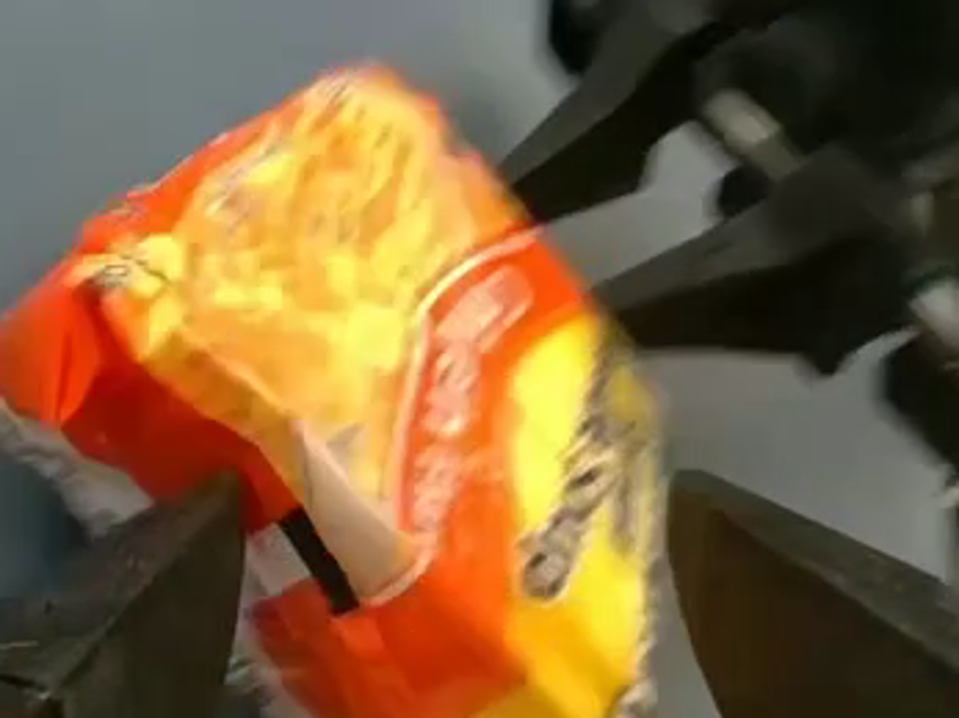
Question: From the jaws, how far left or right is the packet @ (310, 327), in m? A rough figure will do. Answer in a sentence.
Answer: The side-to-side move that centers the gripper on the packet @ (310, 327) is 0.02 metres to the left.

